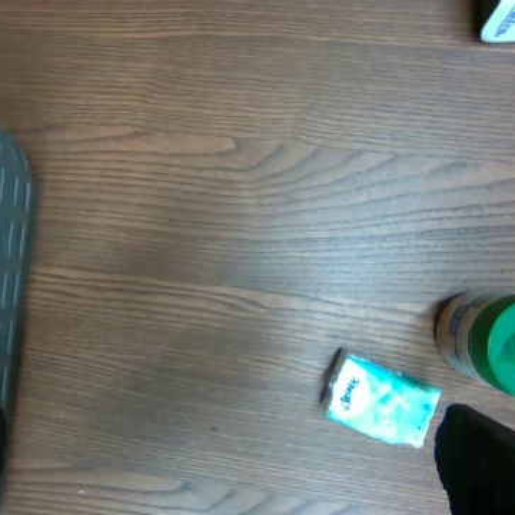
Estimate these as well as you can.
**Along the approach direction, how far is the teal packet past the fingertips (centimeters)? Reply in plain English.**
About 19.1 cm, forward only.

**Left or right of the gripper: the teal packet? Reply in plain English.**
It's right for the teal packet.

